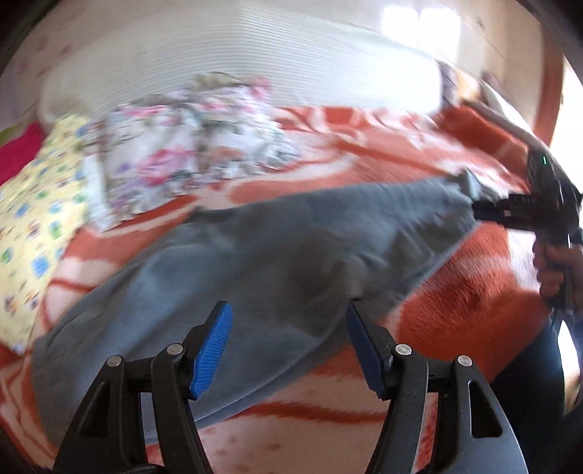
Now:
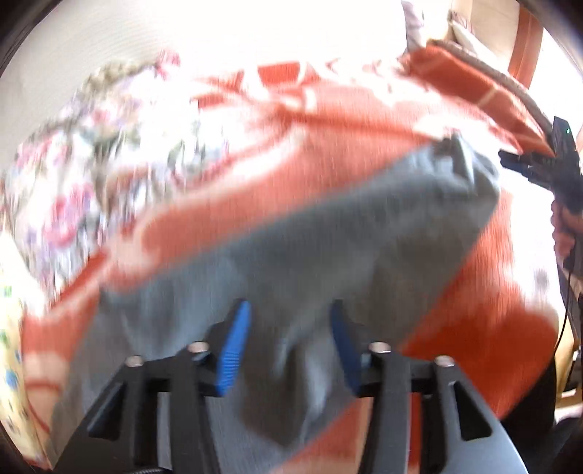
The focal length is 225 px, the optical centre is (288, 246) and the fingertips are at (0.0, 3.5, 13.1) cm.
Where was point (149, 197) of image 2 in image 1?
[238, 171]
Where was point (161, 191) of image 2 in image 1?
[249, 169]
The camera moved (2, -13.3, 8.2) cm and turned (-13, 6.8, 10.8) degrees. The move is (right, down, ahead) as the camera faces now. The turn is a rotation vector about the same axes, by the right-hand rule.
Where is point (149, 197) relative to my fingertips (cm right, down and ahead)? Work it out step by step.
Same point in image 1: (238, 171)
Lens distortion: large, but it has little effect on this depth
Without the rotation = (238, 171) rotated by (13, -6.8, -10.8) degrees = (181, 120)
Shift in y = 120 - 197 = -77 px
Pixels from centre = 120 - 246 = -126 px
Depth = (focal length × move down - pixels from centre × move ahead) / shift = (225 × (-13.3) - (-126) × 8.2) / (-77) = (-2992.5 - (-1033.2)) / (-77) = -1959.3 / (-77) = 25.4 cm
Right of the camera ≈ -18.6 cm
Down from the camera ≈ -6.6 cm
Offset = (right, down, depth) - fingertips = (-18.6, -6.6, 25.4) - (0.0, 3.5, 13.1) = (-18.6, -10.1, 12.3) cm
Is that point where the fingertips would close? no
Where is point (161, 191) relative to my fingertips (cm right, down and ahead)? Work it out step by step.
Same point in image 1: (249, 169)
Lens distortion: large, but it has little effect on this depth
Without the rotation = (249, 169) rotated by (13, -6.8, -10.8) degrees = (193, 116)
Shift in y = 116 - 191 = -75 px
Pixels from centre = 116 - 246 = -130 px
Depth = (focal length × move down - pixels from centre × move ahead) / shift = (225 × (-13.3) - (-130) × 8.2) / (-75) = (-2992.5 - (-1066)) / (-75) = -1926.5 / (-75) = 25.7 cm
Right of the camera ≈ -16.9 cm
Down from the camera ≈ -7.2 cm
Offset = (right, down, depth) - fingertips = (-16.9, -7.2, 25.7) - (0.0, 3.5, 13.1) = (-16.9, -10.7, 12.6) cm
Is that point where the fingertips would close? no
